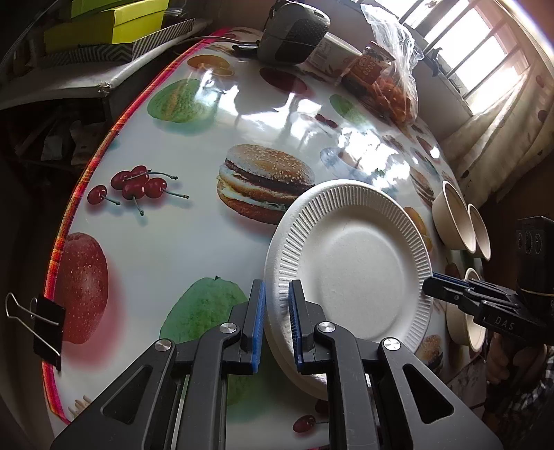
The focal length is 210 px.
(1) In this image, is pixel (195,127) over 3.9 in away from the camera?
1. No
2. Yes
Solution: 2. Yes
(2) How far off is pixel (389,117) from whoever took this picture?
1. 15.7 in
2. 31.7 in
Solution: 1. 15.7 in
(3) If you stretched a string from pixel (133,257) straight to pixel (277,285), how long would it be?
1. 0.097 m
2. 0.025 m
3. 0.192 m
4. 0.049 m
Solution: 1. 0.097 m
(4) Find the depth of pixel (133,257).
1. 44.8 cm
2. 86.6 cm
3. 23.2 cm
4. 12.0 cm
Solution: 4. 12.0 cm
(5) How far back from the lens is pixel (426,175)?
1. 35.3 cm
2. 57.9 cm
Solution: 1. 35.3 cm
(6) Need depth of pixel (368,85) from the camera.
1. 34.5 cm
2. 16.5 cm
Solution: 1. 34.5 cm
